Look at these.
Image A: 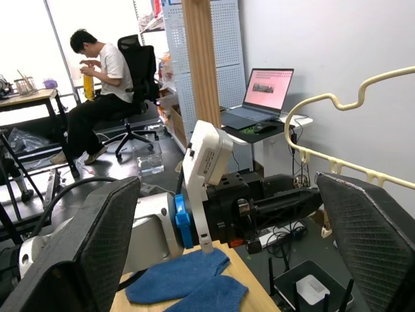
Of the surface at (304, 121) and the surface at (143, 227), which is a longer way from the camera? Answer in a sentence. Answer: Of the two, the surface at (304, 121) and the surface at (143, 227), the farther is the surface at (304, 121).
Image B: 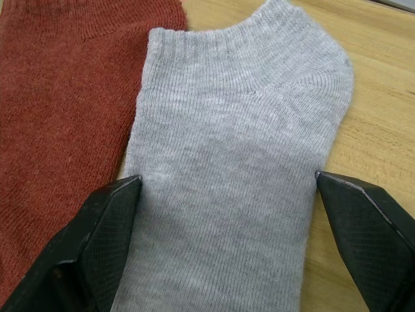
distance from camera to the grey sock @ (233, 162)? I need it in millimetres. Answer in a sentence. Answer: The grey sock @ (233, 162) sits 99 mm from the camera.
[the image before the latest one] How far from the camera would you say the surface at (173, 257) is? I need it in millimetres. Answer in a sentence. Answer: The distance between the camera and the surface at (173, 257) comes out to 225 mm.
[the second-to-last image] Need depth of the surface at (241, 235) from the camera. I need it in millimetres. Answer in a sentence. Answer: The distance between the camera and the surface at (241, 235) comes out to 226 mm.
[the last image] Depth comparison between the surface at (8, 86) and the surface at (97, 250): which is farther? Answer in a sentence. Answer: Of the surface at (8, 86) and the surface at (97, 250), the more distant from the viewpoint is the surface at (8, 86).
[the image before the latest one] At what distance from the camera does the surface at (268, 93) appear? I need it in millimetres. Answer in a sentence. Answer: The z-distance from the camera to the surface at (268, 93) is 1353 mm.
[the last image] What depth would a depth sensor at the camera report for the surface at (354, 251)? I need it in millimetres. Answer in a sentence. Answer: The camera is separated from the surface at (354, 251) by 76 mm.
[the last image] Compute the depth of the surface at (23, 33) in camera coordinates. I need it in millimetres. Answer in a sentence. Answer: The range from the camera to the surface at (23, 33) is 119 mm.
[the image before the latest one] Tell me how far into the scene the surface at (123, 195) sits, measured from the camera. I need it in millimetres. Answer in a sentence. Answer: The surface at (123, 195) lies at roughly 85 mm from the camera.
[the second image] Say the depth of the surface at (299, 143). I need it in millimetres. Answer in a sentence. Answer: The z-distance from the camera to the surface at (299, 143) is 93 mm.
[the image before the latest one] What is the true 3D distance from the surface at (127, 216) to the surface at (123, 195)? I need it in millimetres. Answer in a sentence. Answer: Going straight from the surface at (127, 216) to the surface at (123, 195) covers 9 mm.
